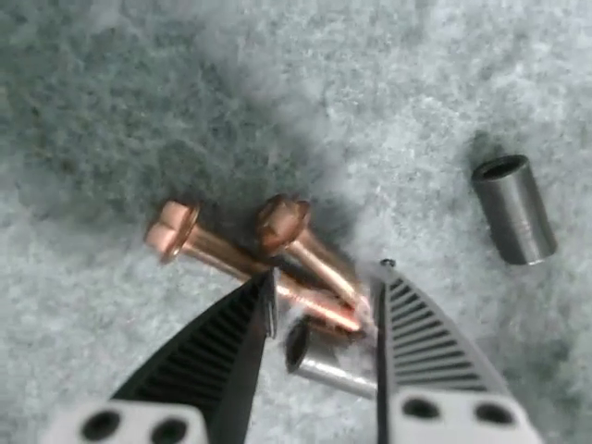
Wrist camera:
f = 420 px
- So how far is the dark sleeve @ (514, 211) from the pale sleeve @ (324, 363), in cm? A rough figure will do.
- 8 centimetres
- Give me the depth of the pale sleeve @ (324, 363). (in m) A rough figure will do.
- 0.13 metres
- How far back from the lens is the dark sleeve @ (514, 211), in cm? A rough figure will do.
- 13 centimetres
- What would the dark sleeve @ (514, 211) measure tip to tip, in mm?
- 37 millimetres
